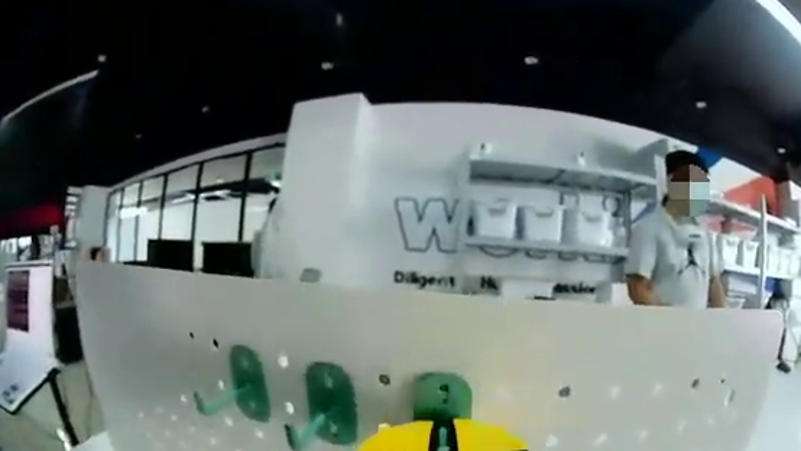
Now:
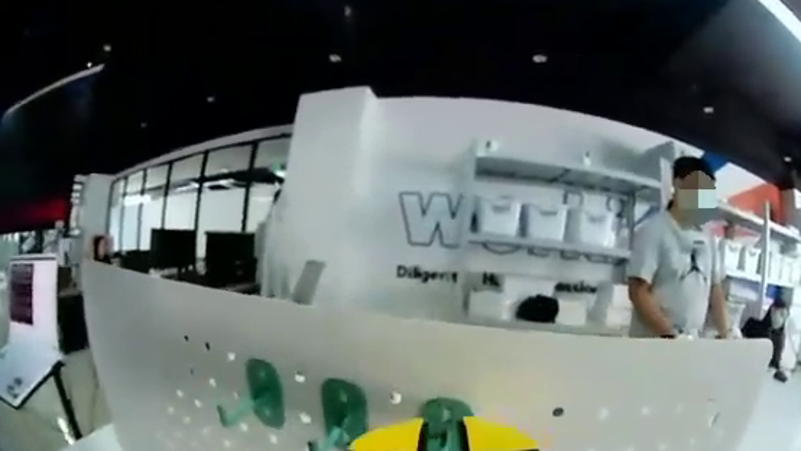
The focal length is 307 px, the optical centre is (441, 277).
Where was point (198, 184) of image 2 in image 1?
[194, 195]
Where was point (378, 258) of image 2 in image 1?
[374, 264]
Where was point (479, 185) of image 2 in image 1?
[474, 189]
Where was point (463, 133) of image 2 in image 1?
[457, 138]
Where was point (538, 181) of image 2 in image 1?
[534, 183]
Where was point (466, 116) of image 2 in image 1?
[459, 120]
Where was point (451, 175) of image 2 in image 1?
[446, 180]
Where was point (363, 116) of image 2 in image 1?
[357, 123]
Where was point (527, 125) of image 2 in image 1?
[520, 127]
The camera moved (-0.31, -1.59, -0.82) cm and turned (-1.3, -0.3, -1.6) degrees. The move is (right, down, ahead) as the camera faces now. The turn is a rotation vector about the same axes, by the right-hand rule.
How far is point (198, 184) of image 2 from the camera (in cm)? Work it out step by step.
Match in image 1: (194, 195)
Lens distortion: too large to triangulate
Depth ≈ 331.8 cm
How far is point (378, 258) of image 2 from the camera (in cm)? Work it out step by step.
Match in image 1: (374, 264)
Lens distortion: small
Corrected for the turn = (374, 264) rotated by (1.3, 0.3, 1.6) degrees = (376, 255)
Shift in y = 255 - 258 = -3 px, too small to triangulate
Depth ≈ 270.4 cm
